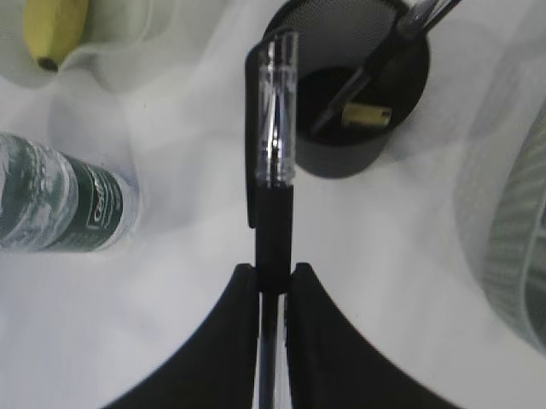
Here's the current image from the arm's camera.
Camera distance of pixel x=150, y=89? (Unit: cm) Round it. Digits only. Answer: 33
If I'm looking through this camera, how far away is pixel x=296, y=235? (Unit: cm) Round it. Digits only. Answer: 30
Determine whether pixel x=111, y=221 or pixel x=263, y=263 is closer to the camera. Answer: pixel x=263, y=263
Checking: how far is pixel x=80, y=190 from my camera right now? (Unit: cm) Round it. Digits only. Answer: 24
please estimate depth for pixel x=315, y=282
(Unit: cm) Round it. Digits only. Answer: 10
